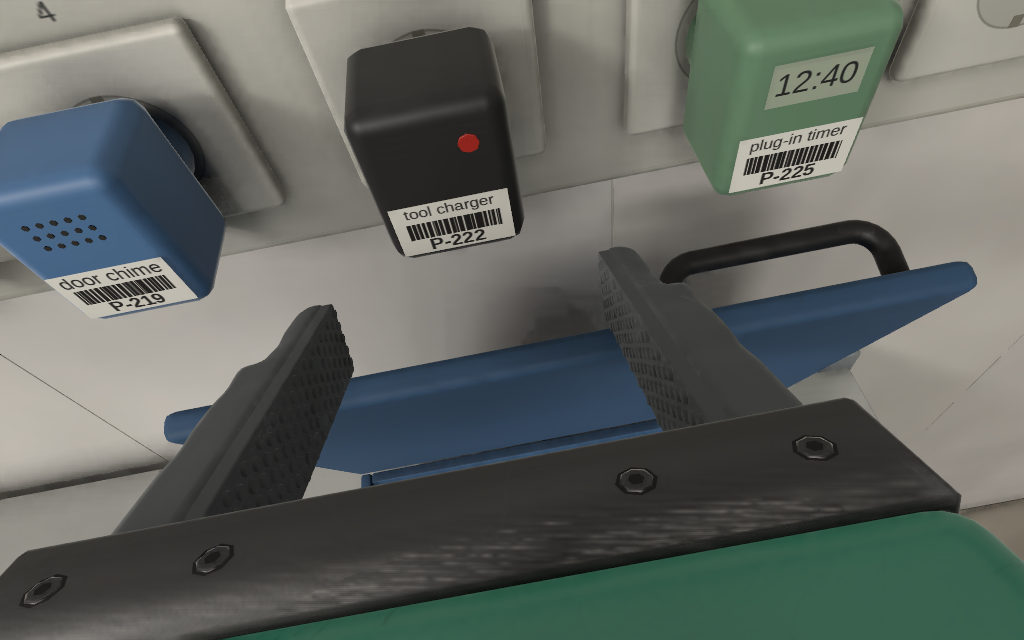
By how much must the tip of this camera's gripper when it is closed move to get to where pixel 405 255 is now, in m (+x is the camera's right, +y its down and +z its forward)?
(-0.022, -0.018, 0.003)

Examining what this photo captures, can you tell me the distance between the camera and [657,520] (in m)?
0.062

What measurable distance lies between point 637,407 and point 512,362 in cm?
15.3

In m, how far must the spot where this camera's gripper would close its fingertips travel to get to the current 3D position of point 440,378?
0.038

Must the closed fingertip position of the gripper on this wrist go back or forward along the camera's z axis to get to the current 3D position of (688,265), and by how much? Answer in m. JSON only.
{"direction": "forward", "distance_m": 0.056}

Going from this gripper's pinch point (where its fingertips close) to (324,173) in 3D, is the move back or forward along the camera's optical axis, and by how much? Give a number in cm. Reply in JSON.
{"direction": "forward", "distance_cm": 4.6}

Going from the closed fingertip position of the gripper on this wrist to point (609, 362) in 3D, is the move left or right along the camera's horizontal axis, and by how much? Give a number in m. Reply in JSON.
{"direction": "right", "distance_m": 0.048}

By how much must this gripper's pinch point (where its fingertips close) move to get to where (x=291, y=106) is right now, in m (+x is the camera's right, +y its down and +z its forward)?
(-0.065, -0.073, 0.022)

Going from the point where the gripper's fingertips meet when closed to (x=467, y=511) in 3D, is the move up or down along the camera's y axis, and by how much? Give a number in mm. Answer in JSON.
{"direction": "down", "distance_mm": 25}

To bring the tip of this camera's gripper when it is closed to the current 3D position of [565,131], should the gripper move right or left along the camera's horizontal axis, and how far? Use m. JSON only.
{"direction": "right", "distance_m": 0.034}

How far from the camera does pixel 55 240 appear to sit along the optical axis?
164mm

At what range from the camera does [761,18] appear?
0.151 m

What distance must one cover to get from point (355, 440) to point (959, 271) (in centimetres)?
25.4

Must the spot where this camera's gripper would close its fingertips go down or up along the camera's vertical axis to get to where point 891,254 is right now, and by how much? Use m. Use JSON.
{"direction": "up", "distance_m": 0.024}

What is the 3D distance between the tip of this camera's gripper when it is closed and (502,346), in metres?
0.287

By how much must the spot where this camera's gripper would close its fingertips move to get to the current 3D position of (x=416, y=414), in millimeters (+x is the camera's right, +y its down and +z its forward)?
(-27, 42, 59)

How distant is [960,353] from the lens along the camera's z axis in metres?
0.599

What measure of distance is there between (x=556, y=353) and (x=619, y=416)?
0.169 meters

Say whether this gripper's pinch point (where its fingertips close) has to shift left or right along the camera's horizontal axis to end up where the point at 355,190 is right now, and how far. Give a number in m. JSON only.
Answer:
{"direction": "left", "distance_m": 0.052}

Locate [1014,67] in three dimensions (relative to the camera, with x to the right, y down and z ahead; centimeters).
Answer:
(20.3, -10.2, 23.7)
